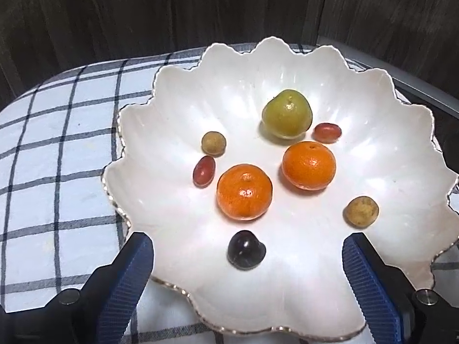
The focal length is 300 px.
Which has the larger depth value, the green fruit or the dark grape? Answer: The green fruit.
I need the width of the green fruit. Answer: About 4.8 cm.
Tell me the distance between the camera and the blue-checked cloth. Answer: About 24.9 cm.
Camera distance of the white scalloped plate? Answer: About 28.1 cm.
